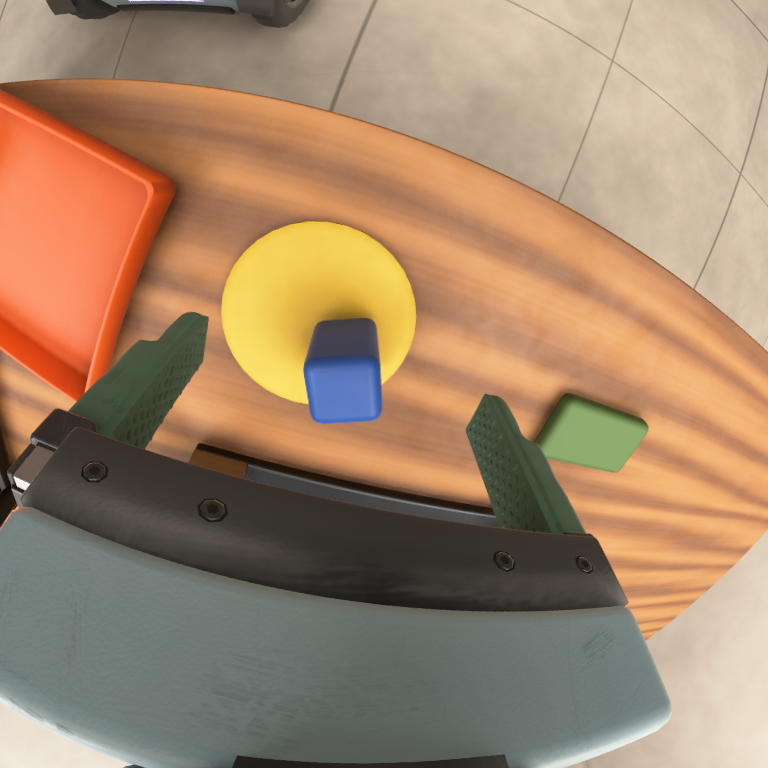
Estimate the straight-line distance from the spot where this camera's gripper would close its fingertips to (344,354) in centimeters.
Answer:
2.1

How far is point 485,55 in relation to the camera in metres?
0.689

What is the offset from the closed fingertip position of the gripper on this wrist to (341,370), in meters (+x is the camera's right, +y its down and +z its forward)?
(-0.003, -0.003, 0.015)

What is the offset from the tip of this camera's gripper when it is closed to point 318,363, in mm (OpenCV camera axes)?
(-13, -6, 15)

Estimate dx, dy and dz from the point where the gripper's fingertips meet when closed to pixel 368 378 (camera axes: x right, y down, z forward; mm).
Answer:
(8, 0, 17)

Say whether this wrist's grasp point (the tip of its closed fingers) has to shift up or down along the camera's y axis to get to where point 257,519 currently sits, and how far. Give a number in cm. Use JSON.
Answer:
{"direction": "down", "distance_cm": 2.3}

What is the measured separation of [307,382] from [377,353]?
33 mm

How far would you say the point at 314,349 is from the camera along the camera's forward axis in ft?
0.578

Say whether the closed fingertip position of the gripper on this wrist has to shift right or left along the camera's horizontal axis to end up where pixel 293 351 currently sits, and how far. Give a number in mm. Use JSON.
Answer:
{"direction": "left", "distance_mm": 36}

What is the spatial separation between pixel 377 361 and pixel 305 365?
0.101 ft

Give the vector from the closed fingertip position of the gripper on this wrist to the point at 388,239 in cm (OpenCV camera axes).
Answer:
(1.7, -7.2, 4.6)

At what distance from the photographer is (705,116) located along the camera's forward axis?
2.347 feet

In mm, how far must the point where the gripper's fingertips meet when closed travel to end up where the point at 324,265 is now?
75

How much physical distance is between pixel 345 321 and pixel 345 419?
5.4 centimetres

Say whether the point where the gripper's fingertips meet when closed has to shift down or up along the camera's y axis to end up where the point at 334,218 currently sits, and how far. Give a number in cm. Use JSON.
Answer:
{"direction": "up", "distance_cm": 8.2}

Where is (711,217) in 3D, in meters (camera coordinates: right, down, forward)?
(1.031, -0.524, 0.878)

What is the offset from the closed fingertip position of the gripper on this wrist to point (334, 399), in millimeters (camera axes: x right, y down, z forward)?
(-7, 9, 21)

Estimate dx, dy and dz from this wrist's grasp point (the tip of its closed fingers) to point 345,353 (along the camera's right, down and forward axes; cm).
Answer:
(-0.2, -1.0, 1.9)

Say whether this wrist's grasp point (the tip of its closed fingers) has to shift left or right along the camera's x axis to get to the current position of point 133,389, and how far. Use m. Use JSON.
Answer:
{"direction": "left", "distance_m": 0.049}

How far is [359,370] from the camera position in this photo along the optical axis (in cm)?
16.7
